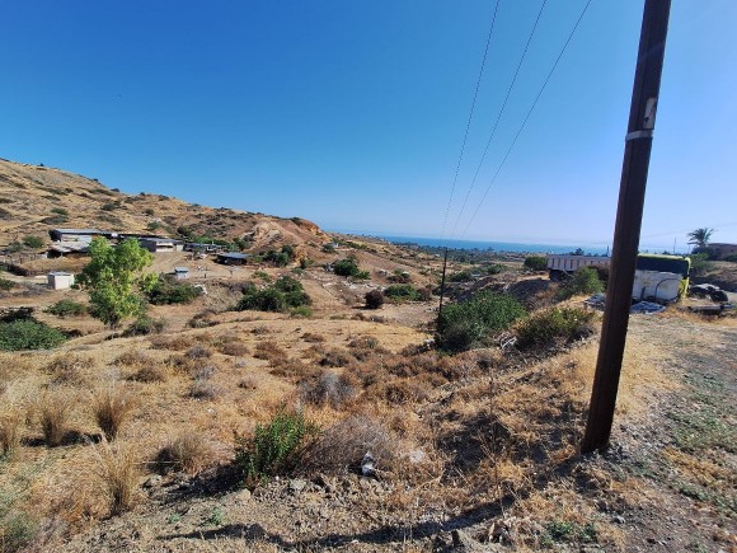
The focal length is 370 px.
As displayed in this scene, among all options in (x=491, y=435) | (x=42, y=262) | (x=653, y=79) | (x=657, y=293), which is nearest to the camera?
(x=653, y=79)

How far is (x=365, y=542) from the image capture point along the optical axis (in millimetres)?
3579

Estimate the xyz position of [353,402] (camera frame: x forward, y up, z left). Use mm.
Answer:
(8994, -3023, 371)

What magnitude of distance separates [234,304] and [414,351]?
2591cm

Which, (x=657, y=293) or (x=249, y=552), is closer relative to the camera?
(x=249, y=552)

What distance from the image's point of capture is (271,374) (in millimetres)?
12642

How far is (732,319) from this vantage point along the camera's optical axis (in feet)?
49.0

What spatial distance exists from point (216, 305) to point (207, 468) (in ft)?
112

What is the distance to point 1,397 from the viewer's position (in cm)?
631

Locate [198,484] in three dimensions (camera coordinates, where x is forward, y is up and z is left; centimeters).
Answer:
(464, -260, 213)

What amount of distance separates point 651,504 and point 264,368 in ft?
38.4

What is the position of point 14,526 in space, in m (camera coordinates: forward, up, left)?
(3.26, -2.23, 3.16)

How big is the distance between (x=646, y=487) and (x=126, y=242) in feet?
84.1

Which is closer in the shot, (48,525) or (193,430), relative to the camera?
(48,525)

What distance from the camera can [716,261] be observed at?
53.8 meters

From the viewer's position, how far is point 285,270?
55.9 m

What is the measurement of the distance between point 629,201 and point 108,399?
7.91 metres

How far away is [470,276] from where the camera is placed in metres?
67.9

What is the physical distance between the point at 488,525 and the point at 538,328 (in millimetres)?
9073

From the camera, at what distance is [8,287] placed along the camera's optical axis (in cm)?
3055

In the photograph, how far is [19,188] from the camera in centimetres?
7085

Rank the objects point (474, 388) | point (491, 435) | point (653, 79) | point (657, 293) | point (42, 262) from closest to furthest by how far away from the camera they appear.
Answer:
point (653, 79)
point (491, 435)
point (474, 388)
point (657, 293)
point (42, 262)

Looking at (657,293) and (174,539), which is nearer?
(174,539)
